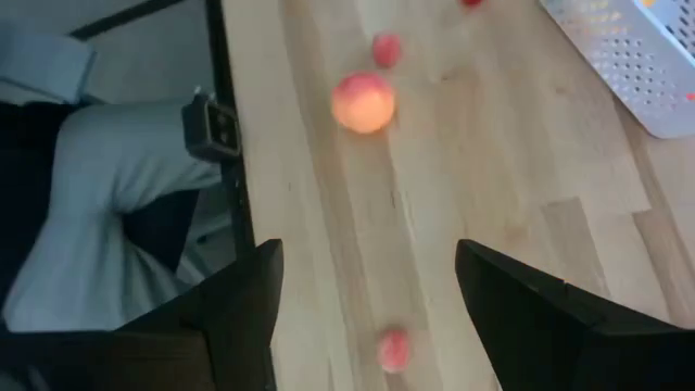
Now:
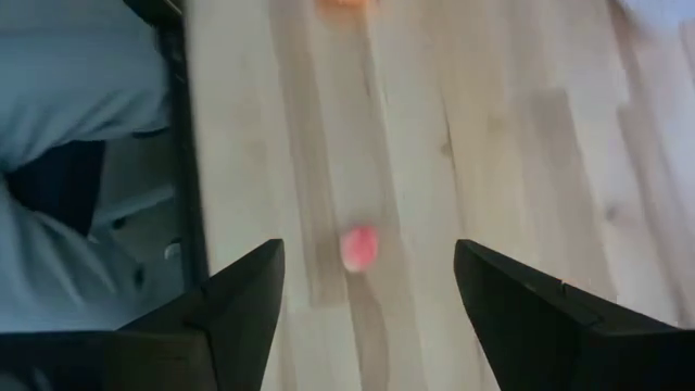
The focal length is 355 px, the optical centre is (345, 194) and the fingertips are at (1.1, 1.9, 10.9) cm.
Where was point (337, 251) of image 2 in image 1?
[375, 355]
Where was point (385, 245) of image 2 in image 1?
[417, 349]
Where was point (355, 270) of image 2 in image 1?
[392, 372]
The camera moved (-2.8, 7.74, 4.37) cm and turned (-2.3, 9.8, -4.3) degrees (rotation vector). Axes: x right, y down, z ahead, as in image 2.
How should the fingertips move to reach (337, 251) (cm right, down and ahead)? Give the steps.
Match in image 1: (375, 355)
Lens distortion: small
Without the rotation = (375, 355) rotated by (2.3, -9.8, 4.3) degrees = (303, 338)
Shift in y = 338 - 251 = 87 px
Pixels from centre = 338 - 194 = 144 px
Depth = (focal length * move down - pixels from centre * move ahead) / shift = (355 * 7.74 - 144 * 4.37) / 87 = (2747.7 - 629.28) / 87 = 2118.42 / 87 = 24.3 cm
Right of the camera = (x - centre x) * depth / focal length = (337 - 345) * 24.3 / 355 = -0.5 cm
Down from the camera = (y - centre y) * depth / focal length = (251 - 194) * 24.3 / 355 = 3.9 cm
Offset = (right, down, depth) - fingertips = (-0.5, 3.9, 24.3) - (1.1, 1.9, 10.9) = (-1.6, 2.0, 13.4) cm
Is that point where the fingertips would close? no
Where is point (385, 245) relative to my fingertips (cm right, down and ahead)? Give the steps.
Match in image 1: (417, 349)
Lens distortion: small
Without the rotation = (417, 349) rotated by (2.3, -9.8, 4.3) degrees = (344, 332)
Shift in y = 332 - 245 = 87 px
Pixels from centre = 332 - 194 = 138 px
Depth = (focal length * move down - pixels from centre * move ahead) / shift = (355 * 7.74 - 138 * 4.37) / 87 = (2747.7 - 603.06) / 87 = 2144.64 / 87 = 24.7 cm
Right of the camera = (x - centre x) * depth / focal length = (385 - 345) * 24.7 / 355 = 2.8 cm
Down from the camera = (y - centre y) * depth / focal length = (245 - 194) * 24.7 / 355 = 3.5 cm
Offset = (right, down, depth) - fingertips = (2.8, 3.5, 24.7) - (1.1, 1.9, 10.9) = (1.7, 1.6, 13.8) cm
Is that point where the fingertips would close? no
